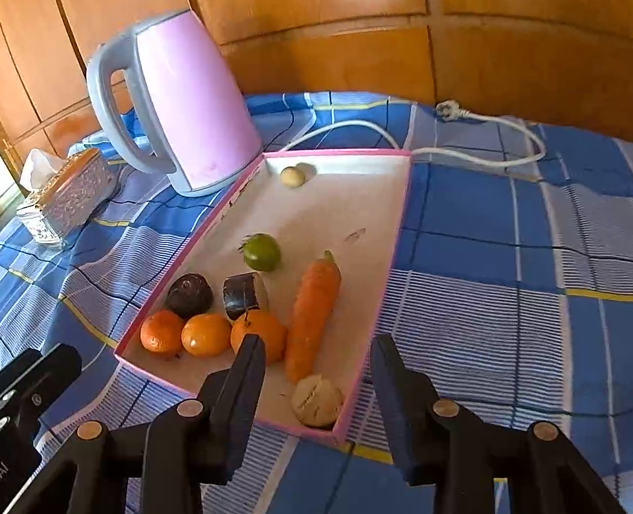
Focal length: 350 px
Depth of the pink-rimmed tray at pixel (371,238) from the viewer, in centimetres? 30.7 cm
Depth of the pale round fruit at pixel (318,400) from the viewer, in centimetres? 18.5 cm
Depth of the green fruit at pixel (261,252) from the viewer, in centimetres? 29.3 cm
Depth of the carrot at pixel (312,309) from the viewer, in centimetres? 23.4 cm
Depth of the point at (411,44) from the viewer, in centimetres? 41.4 cm
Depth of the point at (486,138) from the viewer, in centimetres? 38.0 cm
